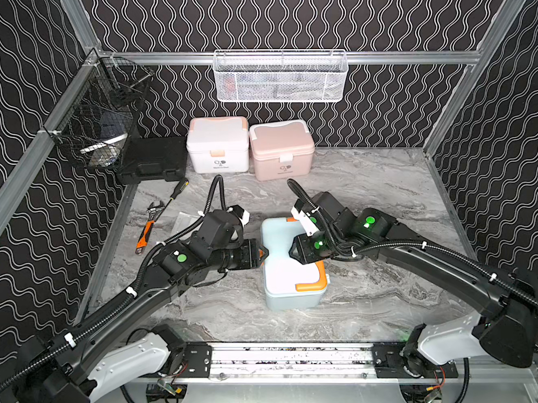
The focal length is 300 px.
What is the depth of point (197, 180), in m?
1.134
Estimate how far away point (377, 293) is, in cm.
87.3
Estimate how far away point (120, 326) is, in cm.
44.9
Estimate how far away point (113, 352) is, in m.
0.547
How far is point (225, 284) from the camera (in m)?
0.887
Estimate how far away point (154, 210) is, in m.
1.033
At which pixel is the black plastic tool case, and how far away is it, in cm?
(147, 159), 113.2 cm
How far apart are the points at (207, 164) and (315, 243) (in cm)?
58.7
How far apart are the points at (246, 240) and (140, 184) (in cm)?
63.1
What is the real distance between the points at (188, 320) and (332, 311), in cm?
39.5
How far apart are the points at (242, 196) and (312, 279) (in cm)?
44.2
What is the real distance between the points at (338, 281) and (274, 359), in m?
0.278
